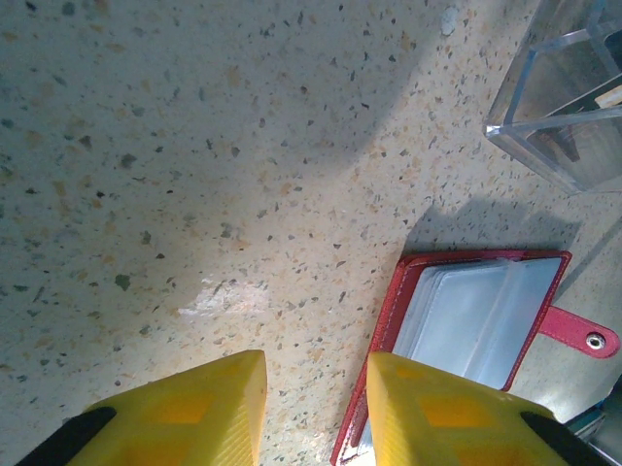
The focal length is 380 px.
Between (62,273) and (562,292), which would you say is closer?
(62,273)

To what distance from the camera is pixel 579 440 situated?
0.055 meters

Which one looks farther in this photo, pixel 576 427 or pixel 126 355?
pixel 576 427

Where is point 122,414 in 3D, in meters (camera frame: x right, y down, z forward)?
(-0.031, 0.030, 0.062)

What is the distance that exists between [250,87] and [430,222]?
9.0 cm

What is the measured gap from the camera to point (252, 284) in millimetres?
110

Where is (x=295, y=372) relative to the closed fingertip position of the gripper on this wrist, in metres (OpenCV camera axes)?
(-0.007, 0.017, 0.044)

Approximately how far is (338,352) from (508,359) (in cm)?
14.4

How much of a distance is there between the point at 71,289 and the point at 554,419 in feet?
0.317

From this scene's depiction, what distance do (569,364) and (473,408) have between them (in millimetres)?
386

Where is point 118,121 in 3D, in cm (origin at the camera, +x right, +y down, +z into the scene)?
(-3.9, -2.2, 7.5)

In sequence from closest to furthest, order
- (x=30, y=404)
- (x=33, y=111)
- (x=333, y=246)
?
(x=33, y=111) → (x=30, y=404) → (x=333, y=246)

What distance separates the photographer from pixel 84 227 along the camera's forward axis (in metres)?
0.080

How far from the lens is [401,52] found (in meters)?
0.108

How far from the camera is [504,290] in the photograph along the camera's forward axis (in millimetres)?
184

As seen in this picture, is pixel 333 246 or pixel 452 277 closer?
pixel 333 246

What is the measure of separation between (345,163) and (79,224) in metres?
0.070

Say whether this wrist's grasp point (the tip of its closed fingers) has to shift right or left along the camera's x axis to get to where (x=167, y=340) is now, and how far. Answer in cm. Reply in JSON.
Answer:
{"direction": "left", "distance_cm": 4.0}

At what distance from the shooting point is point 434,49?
0.114 m

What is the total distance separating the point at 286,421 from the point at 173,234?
0.308 feet

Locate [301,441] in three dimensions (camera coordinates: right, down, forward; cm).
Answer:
(-0.4, 8.7, 15.7)

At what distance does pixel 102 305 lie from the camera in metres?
0.088

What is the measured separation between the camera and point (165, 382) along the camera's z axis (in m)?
0.072

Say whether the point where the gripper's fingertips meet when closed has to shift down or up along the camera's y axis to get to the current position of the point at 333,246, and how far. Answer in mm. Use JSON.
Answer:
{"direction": "up", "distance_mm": 30}

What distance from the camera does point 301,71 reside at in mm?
93

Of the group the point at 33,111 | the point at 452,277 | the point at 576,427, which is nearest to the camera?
the point at 33,111

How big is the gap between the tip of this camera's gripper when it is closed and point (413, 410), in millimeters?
34
